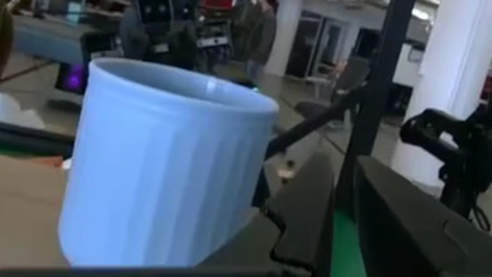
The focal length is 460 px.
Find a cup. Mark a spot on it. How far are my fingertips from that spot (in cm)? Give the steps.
Where the fingertips would meet: at (345, 174), depth ≈ 11.0 cm
Cup: at (176, 125), depth ≈ 18.9 cm
Forward = object depth − fingertip depth = 18.9 − 11.0 = 7.9 cm
Right of the fingertips ≈ -6.3 cm
Down from the fingertips ≈ -0.6 cm
Distance = √(forward² + right² + down²) = √(7.9² + (-6.3)² + (-0.6)²) = 10.1 cm
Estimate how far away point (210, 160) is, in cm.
20.1
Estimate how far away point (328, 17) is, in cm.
474.1
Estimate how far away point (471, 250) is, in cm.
6.2
